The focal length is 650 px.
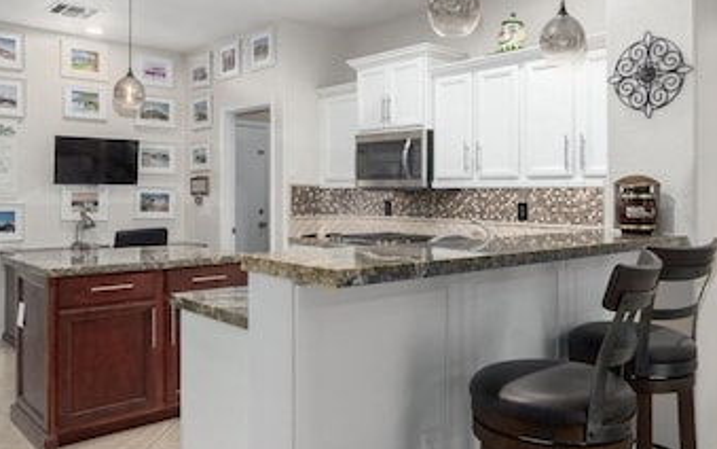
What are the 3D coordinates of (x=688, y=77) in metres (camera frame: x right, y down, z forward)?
(1.51, -0.68, 2.86)

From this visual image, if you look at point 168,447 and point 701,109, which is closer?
point 701,109

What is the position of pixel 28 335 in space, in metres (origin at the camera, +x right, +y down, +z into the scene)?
(-1.77, 0.59, 3.64)

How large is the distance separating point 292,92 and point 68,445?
345 cm

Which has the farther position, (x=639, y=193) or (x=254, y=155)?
(x=254, y=155)

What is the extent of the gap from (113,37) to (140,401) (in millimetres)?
4166

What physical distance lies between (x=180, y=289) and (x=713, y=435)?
284 centimetres

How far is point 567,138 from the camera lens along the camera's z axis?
4047 millimetres

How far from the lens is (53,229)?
6.42 meters

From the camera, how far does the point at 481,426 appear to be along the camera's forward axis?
1815 millimetres

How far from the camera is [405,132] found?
5069 millimetres

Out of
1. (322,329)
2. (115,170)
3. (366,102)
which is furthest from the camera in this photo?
(115,170)

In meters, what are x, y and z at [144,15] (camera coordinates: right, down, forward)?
(-1.89, -1.86, 5.70)

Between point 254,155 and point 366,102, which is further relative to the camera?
point 254,155

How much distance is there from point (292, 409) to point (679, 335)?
4.75 feet

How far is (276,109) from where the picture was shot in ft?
19.3

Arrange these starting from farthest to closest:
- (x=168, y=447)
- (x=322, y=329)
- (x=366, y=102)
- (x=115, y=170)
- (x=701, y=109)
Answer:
1. (x=115, y=170)
2. (x=366, y=102)
3. (x=168, y=447)
4. (x=701, y=109)
5. (x=322, y=329)

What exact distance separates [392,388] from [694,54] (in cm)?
210

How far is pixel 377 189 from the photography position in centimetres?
584

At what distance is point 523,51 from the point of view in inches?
167

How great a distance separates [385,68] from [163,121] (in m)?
2.98

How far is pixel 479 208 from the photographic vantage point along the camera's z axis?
5.17 m

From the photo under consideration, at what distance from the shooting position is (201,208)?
7054 millimetres
